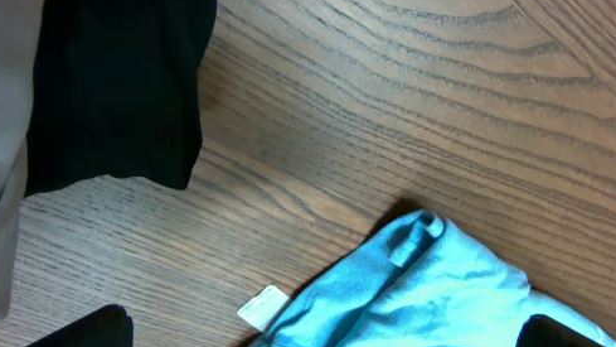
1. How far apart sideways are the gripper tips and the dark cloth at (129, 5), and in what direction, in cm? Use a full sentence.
Seen from the wrist camera, the dark cloth at (129, 5) is offset from the fingertips by 4.9 cm left.
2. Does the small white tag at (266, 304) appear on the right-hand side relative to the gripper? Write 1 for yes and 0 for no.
0
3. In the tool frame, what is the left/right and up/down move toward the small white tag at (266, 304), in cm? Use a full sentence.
To line the gripper up with the small white tag at (266, 304) in its own frame, it should move 3.3 cm left and 8.6 cm down.
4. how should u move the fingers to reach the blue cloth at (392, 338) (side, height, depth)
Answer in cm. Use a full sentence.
To bring the fingertips to the blue cloth at (392, 338), the gripper must move 3.5 cm right, 9.6 cm down and 8.7 cm forward.
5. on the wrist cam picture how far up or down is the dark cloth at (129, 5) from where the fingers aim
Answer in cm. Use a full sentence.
In the gripper frame, the vertical correction needed to align with the dark cloth at (129, 5) is 6.7 cm up.
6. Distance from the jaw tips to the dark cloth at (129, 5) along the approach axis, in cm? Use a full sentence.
In the gripper's forward direction, the gap from the tips to the dark cloth at (129, 5) measures 4.0 cm.
